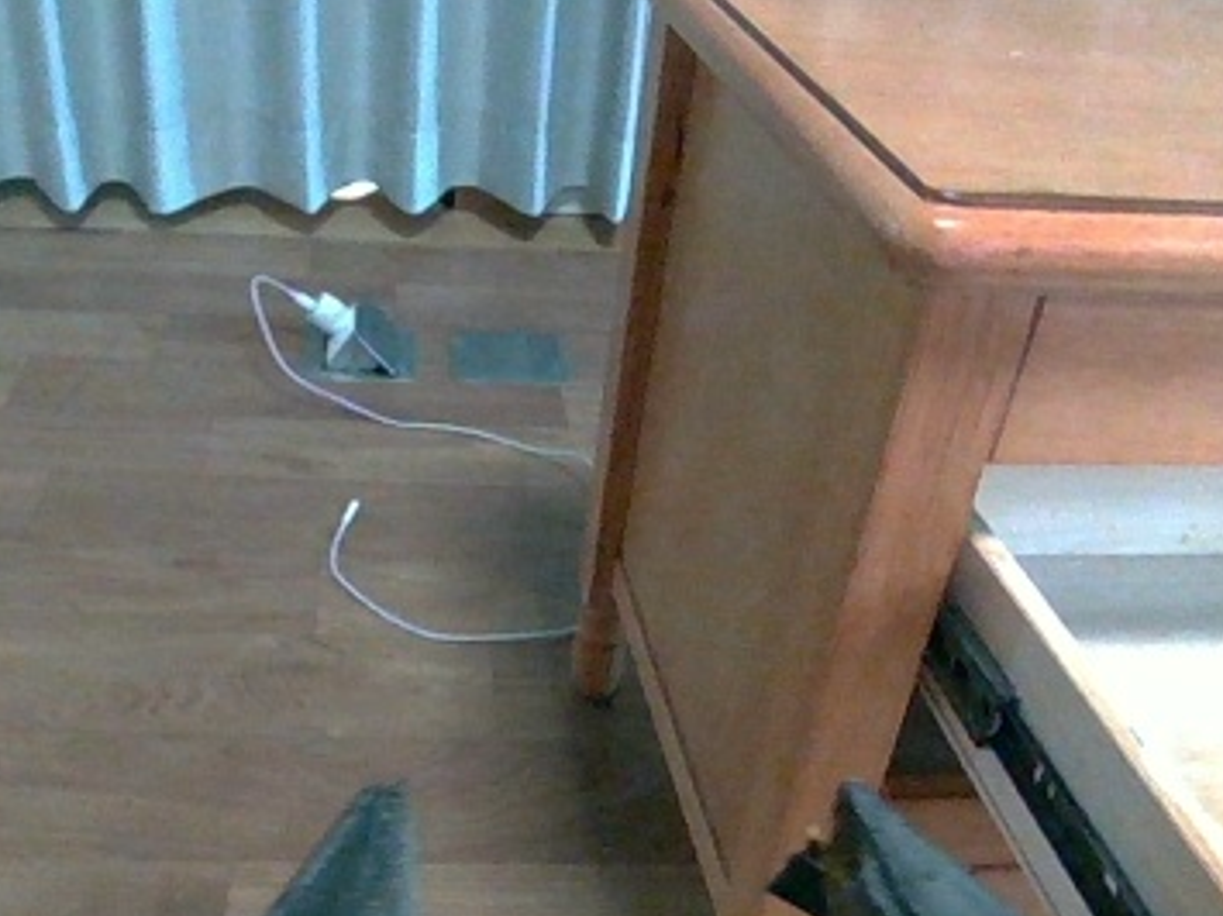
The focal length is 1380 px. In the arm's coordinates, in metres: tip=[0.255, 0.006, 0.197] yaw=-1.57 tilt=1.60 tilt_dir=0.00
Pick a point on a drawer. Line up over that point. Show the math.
Drawer: pixel (1217, 907)
Where the gripper would land: below the image
Error right in the image ≈ 0.193 m
Error up in the image ≈ 0.186 m
Image right, in the arm's axes = (cos(yaw), sin(yaw)) = (cos(-1.57), sin(-1.57)) = (0.001, -1.000)
Image up, in the arm's axes = (-sin(yaw), cos(yaw)) = (1.000, 0.001)
Move = error right × image right + error up × image up = 0.193 × (0.001, -1.000) + 0.186 × (1.000, 0.001) = (0.186, -0.193) m
New position = tip + move = (0.255, 0.006) + (0.186, -0.193) = (0.441, -0.187) m
Length of the move = √(0.186² + (-0.193)²) = 0.268 m
Lined up before moving (within 0.02 m)? 0.268 ≥ 0.02, so no
